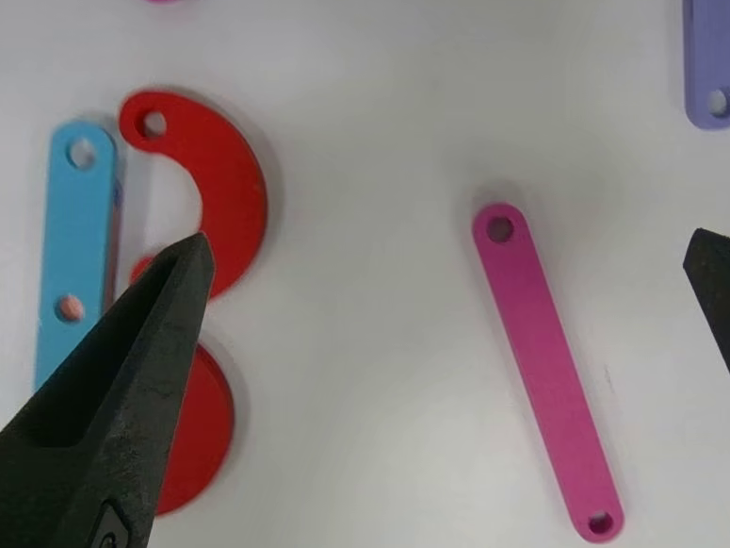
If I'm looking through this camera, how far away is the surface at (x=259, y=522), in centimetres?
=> It's about 22.5 cm away.
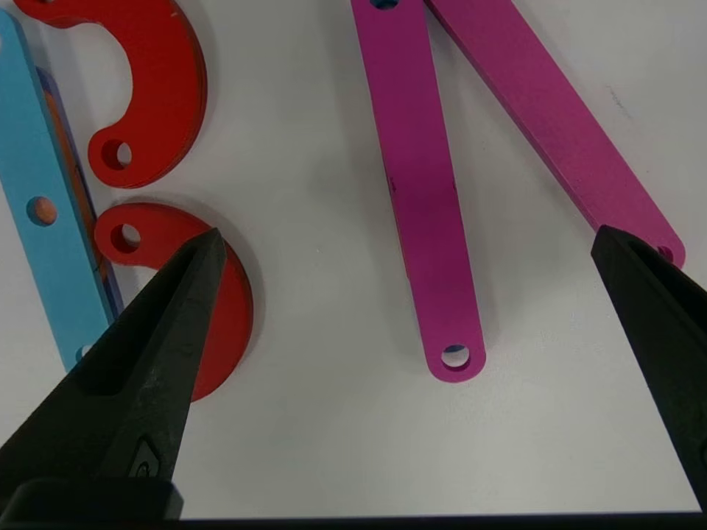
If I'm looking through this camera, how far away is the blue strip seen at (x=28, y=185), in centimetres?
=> It's about 15.1 cm away.
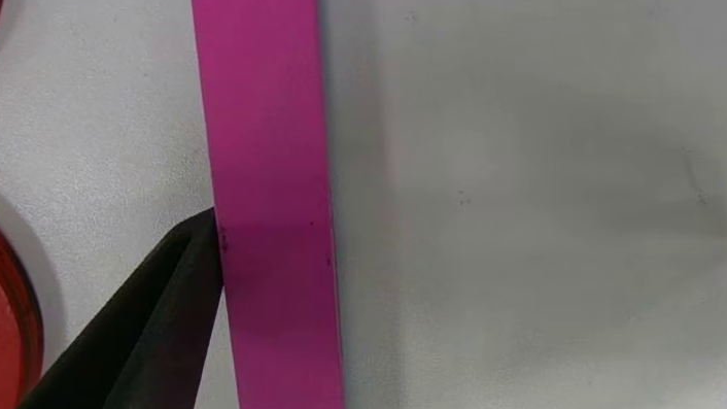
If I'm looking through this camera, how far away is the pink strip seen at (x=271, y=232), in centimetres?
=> It's about 11.4 cm away.
